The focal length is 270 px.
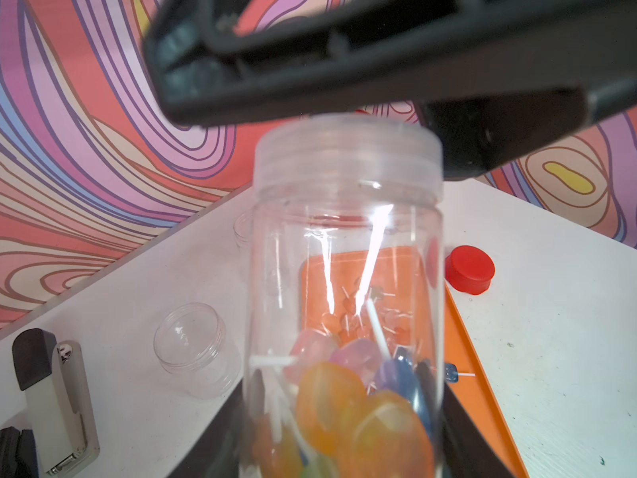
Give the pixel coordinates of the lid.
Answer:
[350, 153]

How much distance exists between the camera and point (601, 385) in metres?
0.318

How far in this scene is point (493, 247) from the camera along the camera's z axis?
0.458 metres

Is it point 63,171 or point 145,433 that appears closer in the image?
point 145,433

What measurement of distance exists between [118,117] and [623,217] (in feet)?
2.888

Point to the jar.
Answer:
[348,247]

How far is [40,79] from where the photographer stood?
32.1 centimetres

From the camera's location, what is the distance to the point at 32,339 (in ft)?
1.009

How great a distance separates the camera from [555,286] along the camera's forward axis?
40.5cm

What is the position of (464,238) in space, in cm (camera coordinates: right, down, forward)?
(26.2, 0.0, 47.1)

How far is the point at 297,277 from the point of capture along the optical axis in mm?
62

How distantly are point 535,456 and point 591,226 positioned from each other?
0.477 meters

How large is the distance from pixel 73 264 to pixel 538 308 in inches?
27.93

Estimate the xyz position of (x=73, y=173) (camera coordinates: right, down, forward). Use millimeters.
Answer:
(-341, -85, 382)

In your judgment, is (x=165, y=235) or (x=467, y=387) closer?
(x=467, y=387)

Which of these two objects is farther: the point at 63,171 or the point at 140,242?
the point at 140,242

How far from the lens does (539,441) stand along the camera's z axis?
285 millimetres

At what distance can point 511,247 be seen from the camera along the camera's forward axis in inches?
18.00

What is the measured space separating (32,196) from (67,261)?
0.105 m
